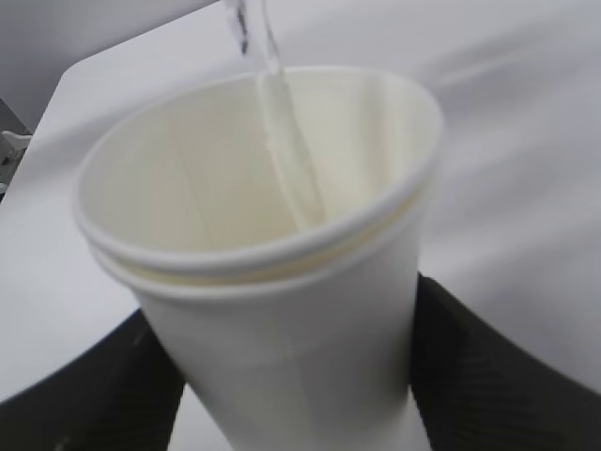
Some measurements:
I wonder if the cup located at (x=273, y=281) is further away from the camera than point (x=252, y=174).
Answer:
no
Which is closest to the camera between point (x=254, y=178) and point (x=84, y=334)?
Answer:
point (x=254, y=178)
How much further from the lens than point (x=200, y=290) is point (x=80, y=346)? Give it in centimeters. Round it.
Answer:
18cm
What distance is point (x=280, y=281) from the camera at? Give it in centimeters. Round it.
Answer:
7cm
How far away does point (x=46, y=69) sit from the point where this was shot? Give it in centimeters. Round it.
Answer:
62cm
